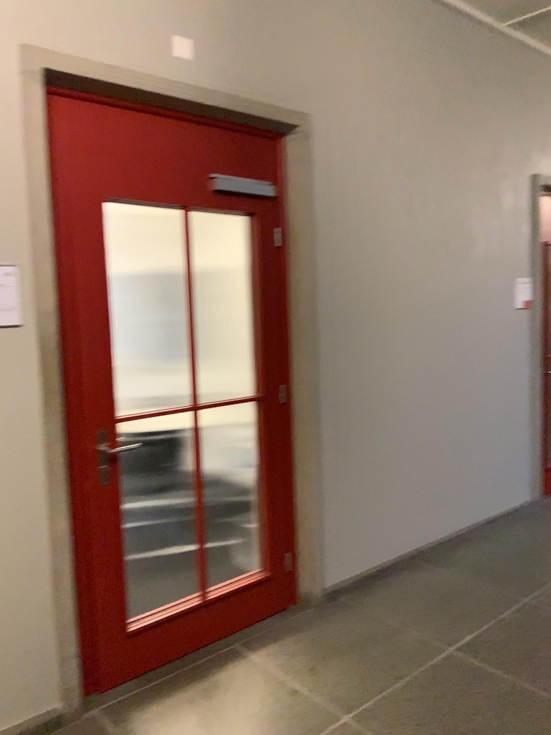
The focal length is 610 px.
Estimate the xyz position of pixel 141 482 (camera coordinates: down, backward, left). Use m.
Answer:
(0.80, -3.95, 0.87)

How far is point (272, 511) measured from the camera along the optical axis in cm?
306

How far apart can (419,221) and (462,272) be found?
1.84 ft

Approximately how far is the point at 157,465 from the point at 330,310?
1.62 meters

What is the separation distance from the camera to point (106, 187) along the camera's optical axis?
240cm

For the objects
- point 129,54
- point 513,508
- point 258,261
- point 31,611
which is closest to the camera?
point 31,611

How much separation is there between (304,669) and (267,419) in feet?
3.65

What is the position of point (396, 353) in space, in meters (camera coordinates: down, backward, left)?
(-0.04, -3.56, -0.71)

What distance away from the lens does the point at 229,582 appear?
2.89 metres

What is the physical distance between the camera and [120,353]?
8.02ft

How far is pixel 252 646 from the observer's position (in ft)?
9.06

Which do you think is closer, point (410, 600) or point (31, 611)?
point (31, 611)

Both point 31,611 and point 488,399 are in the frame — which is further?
point 488,399

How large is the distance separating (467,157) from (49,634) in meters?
3.58

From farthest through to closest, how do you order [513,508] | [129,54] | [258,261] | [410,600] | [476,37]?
[513,508]
[476,37]
[410,600]
[258,261]
[129,54]

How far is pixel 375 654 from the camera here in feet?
8.77

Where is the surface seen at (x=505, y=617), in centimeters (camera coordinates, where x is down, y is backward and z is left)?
(126, -299, -113)

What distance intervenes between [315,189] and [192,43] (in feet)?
2.91

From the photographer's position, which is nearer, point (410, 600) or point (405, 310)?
point (410, 600)

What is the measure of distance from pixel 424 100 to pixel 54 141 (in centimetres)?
232

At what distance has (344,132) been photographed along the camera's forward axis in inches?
126

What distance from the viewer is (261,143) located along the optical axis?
2.95 m

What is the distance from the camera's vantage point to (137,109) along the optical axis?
2484mm
